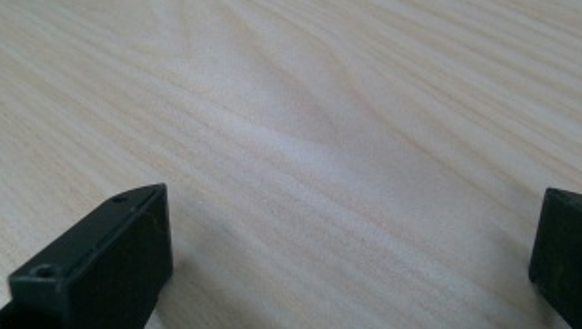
- Measure the straight-line distance from the spot at pixel <337, 31> to the spot at pixel <175, 111>.
(a) 5.9 centimeters
(b) 2.7 centimeters
(c) 12.8 centimeters
(d) 1.2 centimeters
- a
- Checking: how far is the spot at pixel <337, 31> from my camera right now?
(a) 59.0 centimeters
(b) 6.7 centimeters
(c) 13.8 centimeters
(d) 28.5 centimeters
- c
- Need to know if the spot at pixel <508, 229> is further from the camera than the spot at pixel <175, 111>.
(a) No
(b) Yes
- a
- What's the depth to the spot at pixel <434, 58>?
(a) 26.9 centimeters
(b) 13.1 centimeters
- b
- Quick one: depth of the spot at pixel <288, 215>?
(a) 10.8 centimeters
(b) 22.9 centimeters
- a
- At what distance from the camera does the spot at pixel <231, 312> appear?
(a) 4.7 centimeters
(b) 9.7 centimeters
- b
- Where along the depth axis is the spot at pixel <522, 189>, counting from the camera?
(a) 7.7 centimeters
(b) 10.8 centimeters
- b
